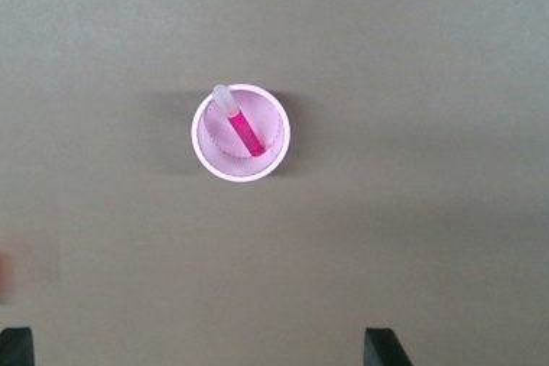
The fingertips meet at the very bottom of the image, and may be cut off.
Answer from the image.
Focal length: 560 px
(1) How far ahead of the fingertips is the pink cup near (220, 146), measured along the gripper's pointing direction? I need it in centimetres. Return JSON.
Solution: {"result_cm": 44.8}
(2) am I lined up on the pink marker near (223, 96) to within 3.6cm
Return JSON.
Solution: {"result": false}
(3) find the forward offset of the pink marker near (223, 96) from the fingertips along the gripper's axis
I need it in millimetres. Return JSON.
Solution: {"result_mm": 345}
